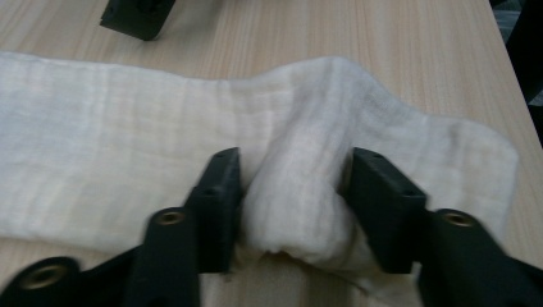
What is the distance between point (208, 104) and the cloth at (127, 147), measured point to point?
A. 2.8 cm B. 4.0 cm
B. 4.0 cm
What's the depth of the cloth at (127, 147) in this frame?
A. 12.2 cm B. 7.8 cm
A. 12.2 cm
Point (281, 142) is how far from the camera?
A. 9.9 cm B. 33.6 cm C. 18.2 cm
A. 9.9 cm
